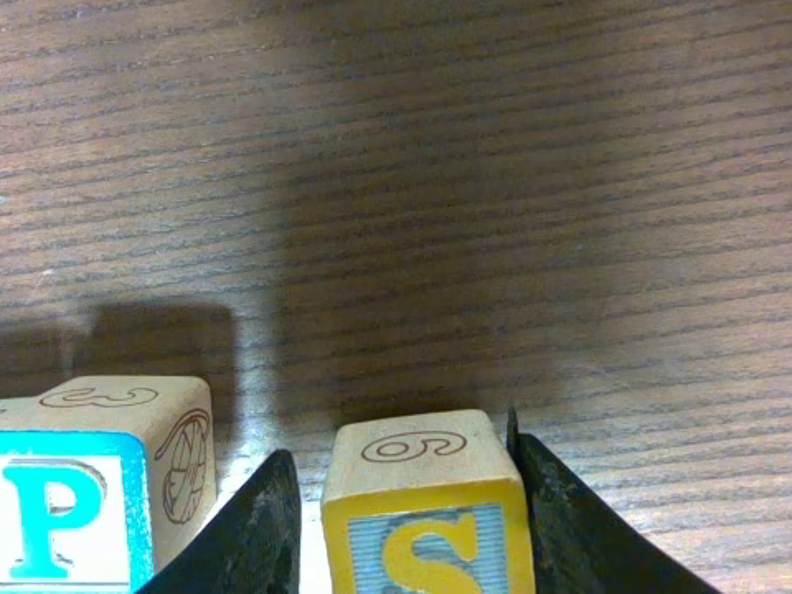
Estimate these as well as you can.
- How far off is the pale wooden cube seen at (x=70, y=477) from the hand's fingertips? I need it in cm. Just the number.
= 5
